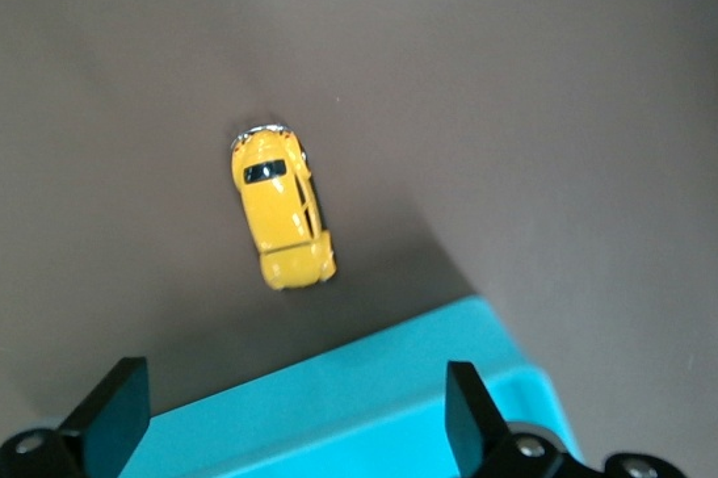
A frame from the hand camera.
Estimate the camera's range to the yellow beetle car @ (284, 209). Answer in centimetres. 31.0 cm
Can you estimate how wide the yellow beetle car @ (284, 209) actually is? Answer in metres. 0.047 m
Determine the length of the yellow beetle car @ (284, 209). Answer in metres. 0.110 m
